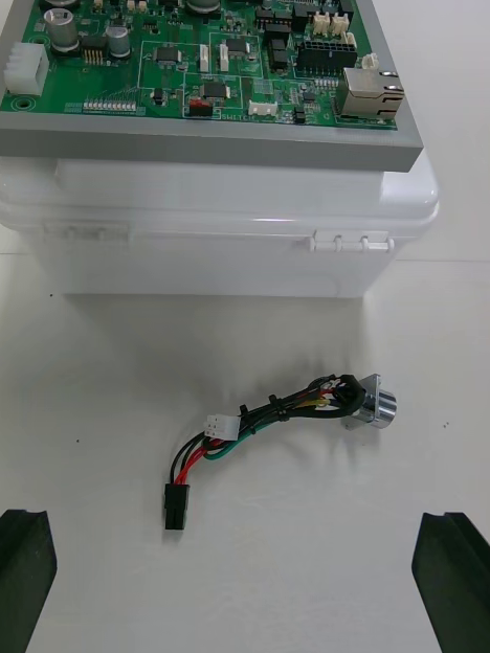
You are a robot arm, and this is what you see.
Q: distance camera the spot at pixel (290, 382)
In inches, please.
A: Maybe 11.6 in.
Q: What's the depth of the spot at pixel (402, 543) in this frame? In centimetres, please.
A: It's about 25.5 cm away.
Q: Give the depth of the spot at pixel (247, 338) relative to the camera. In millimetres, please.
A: Roughly 306 mm from the viewpoint.
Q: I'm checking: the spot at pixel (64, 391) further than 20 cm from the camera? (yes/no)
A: Yes.
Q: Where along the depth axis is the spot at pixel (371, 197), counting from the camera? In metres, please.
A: 0.215 m, roughly.
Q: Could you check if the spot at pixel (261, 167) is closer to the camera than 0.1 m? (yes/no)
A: No.
